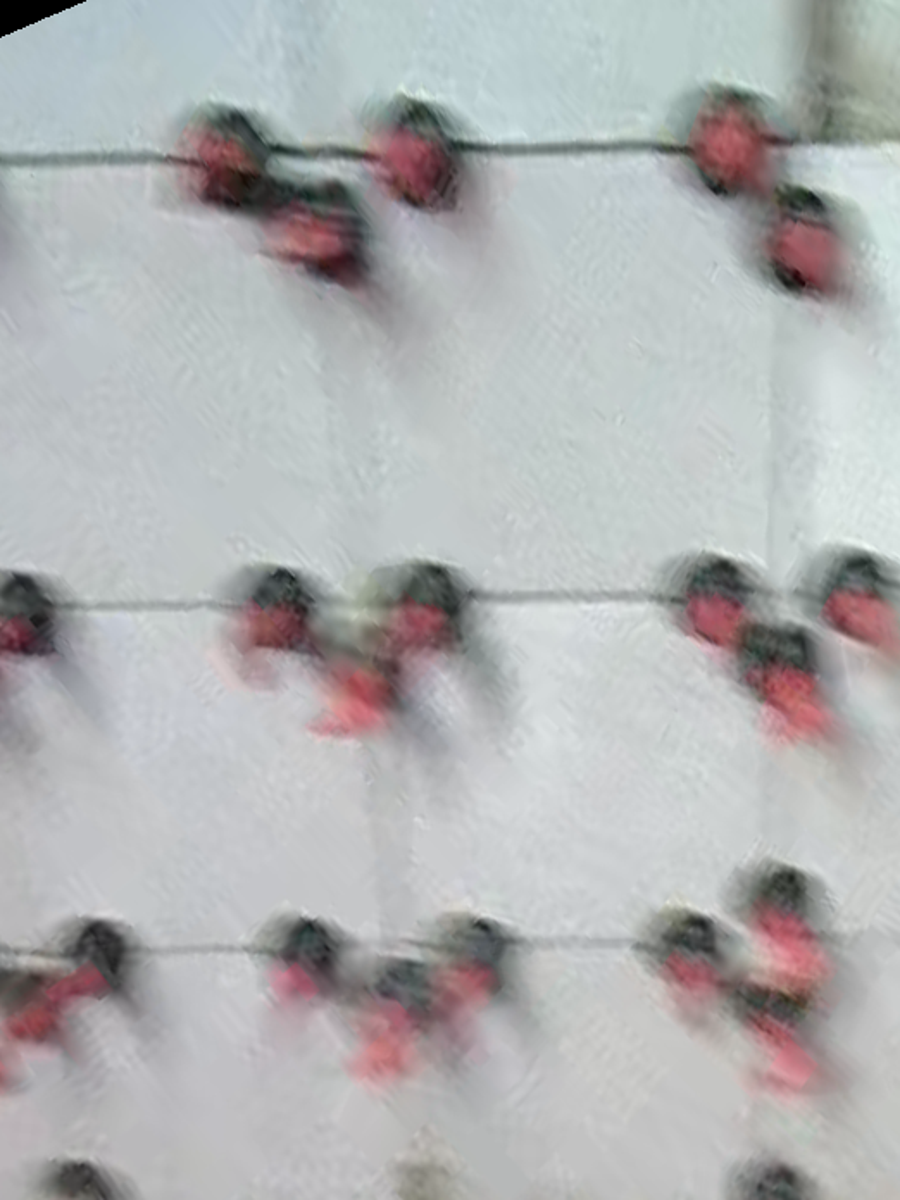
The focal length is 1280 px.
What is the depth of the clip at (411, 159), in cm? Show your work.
Endpoints: (417, 98), (417, 209)
Real span ≈ 3.5 cm
Span in the image = 209 - 98 = 111 px
Distance from the camera = focal length · real span / span in the image = 1280 · 3.5 / 111 = 40.4 cm
